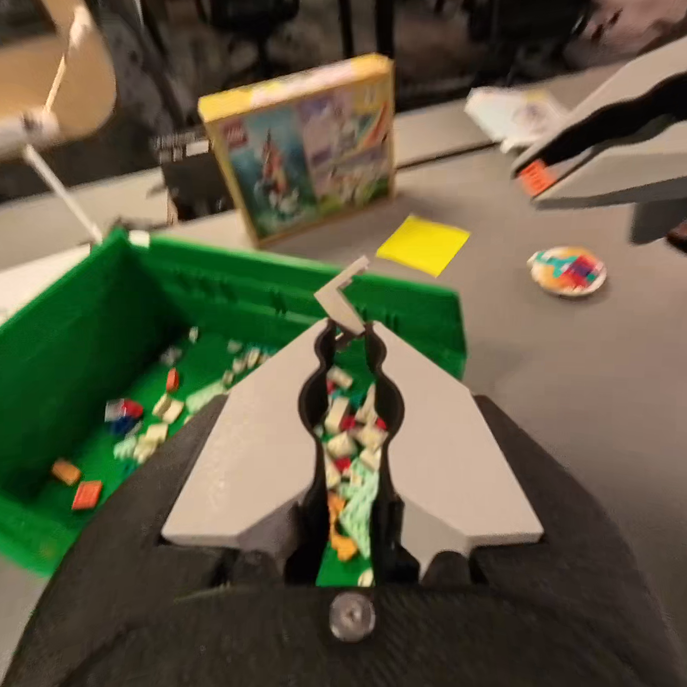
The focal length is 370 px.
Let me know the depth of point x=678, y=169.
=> Approximately 13.0 cm.
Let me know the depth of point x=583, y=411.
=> Approximately 27.7 cm.
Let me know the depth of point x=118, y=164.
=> Approximately 231.4 cm.
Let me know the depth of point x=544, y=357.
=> Approximately 31.2 cm.
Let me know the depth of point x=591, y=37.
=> Approximately 280.5 cm.
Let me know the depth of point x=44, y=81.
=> Approximately 31.7 cm.
